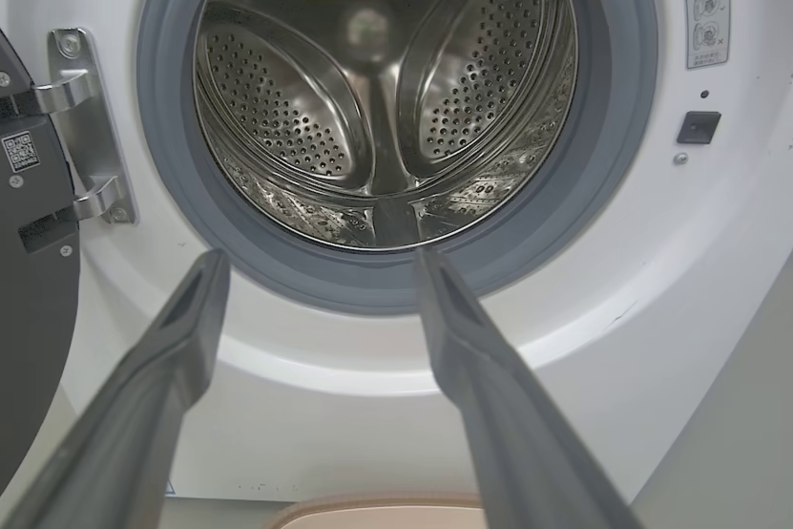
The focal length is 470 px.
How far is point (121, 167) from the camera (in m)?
0.346
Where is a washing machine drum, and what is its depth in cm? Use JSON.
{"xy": [399, 107], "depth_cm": 71.1}
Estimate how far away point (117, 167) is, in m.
0.347
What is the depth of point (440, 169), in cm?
75.7
